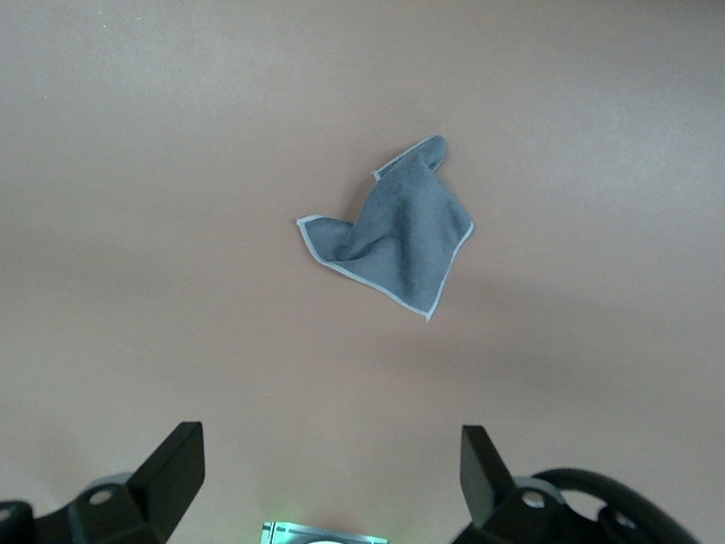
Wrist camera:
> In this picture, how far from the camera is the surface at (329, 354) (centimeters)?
58.9 centimeters
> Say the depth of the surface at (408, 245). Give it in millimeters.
536 millimeters
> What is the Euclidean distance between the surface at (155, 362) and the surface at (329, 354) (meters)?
0.234 meters
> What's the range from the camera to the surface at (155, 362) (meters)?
0.587 meters
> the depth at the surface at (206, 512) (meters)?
0.654 meters
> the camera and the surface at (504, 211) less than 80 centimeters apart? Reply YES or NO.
YES
